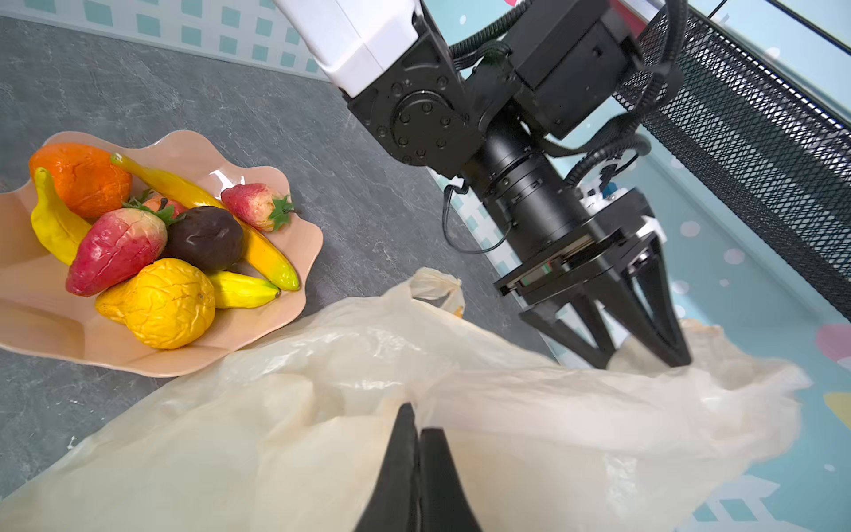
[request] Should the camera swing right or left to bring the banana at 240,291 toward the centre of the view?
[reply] left
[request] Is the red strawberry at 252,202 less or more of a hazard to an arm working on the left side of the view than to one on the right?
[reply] more
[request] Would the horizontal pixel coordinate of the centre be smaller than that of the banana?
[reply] no
